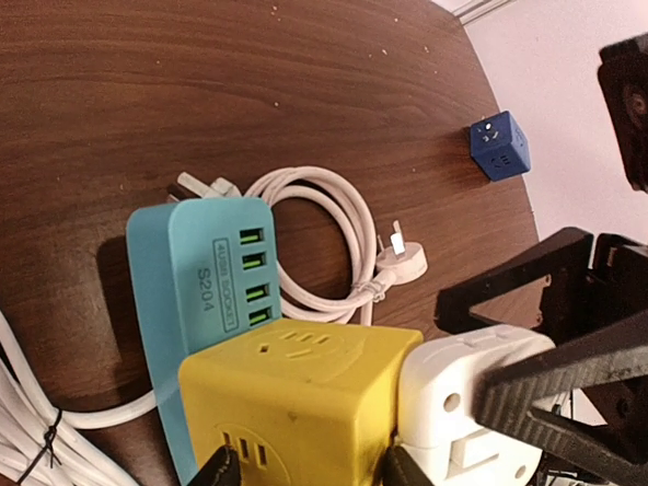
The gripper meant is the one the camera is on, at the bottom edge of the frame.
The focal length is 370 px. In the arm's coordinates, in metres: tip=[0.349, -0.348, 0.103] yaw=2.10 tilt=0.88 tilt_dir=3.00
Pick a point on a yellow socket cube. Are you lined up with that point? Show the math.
Yellow socket cube: pixel (298, 406)
Spot straight below the gripper: (310, 465)
Gap right in the image ≈ -0.013 m
Gap up in the image ≈ 0.019 m
Image right, in the arm's axes = (cos(yaw), sin(yaw)) = (cos(2.10), sin(2.10)) = (-0.505, 0.863)
Image up, in the arm's axes = (-sin(yaw), cos(yaw)) = (-0.863, -0.505)
Move = gap right × image right + gap up × image up = -0.013 × (-0.505, 0.863) + 0.019 × (-0.863, -0.505) = (-0.010, -0.021) m
New position = tip + move = (0.349, -0.348) + (-0.010, -0.021) = (0.339, -0.369) m
Distance to move = √((-0.010)² + (-0.021)²) = 0.023 m
Lined up (within 0.02 m)? 0.023 ≥ 0.02, so no
